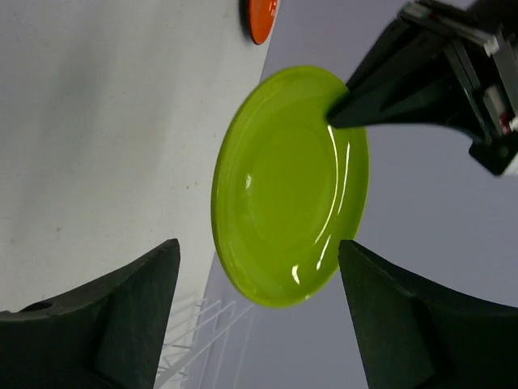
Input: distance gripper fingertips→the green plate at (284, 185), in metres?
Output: That's about 0.075 metres.
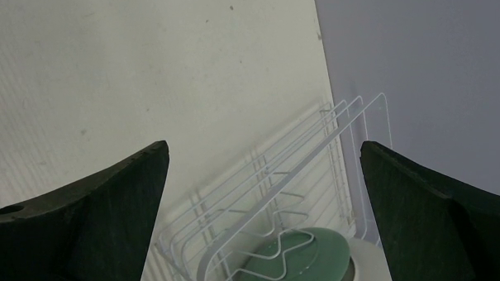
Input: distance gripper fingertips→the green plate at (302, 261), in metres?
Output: That's about 0.285 metres.
